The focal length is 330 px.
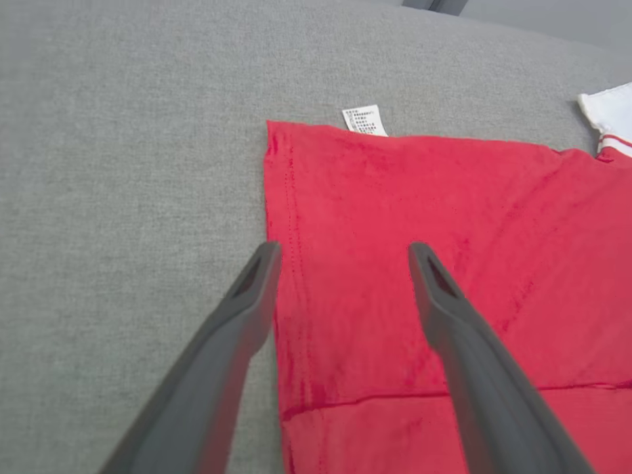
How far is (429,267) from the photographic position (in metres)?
0.089

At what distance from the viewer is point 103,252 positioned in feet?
0.585

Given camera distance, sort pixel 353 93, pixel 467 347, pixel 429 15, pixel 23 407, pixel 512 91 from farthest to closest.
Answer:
1. pixel 429 15
2. pixel 512 91
3. pixel 353 93
4. pixel 23 407
5. pixel 467 347

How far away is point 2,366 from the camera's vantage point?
0.525ft

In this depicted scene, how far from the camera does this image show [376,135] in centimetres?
21.7

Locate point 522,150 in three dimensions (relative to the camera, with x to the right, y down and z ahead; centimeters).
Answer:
(15.3, -6.4, 22.9)

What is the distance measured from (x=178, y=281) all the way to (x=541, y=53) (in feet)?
1.193

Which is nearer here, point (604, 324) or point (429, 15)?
point (604, 324)

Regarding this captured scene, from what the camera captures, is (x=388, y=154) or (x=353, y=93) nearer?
(x=388, y=154)

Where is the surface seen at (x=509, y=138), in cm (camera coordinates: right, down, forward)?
(14.5, -7.5, 23.3)

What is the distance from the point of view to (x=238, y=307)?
0.080 m

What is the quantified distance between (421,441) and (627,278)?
187 mm

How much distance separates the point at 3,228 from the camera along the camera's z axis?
0.585 ft

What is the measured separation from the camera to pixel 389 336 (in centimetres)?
17.5

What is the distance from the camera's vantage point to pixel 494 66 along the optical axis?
0.266m

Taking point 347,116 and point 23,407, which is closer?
point 23,407

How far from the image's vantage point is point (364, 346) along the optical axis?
0.173 m

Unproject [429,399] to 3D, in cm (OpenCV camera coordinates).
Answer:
(5.8, 8.3, 16.6)

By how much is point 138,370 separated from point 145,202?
0.085 meters

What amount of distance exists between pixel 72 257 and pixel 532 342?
25.5 cm

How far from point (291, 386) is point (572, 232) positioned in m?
0.210

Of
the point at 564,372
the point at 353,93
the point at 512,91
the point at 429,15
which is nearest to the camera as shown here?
the point at 564,372

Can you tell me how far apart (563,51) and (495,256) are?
0.844 feet
